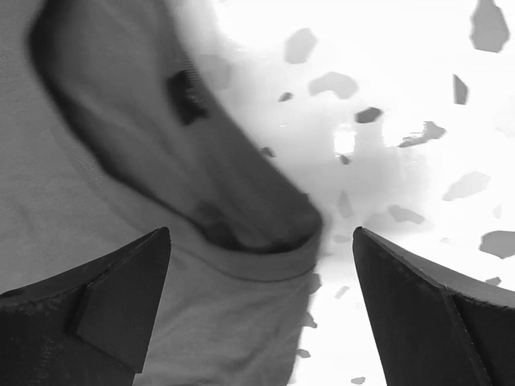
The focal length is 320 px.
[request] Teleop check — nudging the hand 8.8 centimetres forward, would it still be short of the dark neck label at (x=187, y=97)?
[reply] nope
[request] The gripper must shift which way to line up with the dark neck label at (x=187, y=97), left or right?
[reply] left
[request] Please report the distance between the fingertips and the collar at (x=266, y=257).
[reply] about 1.9 centimetres
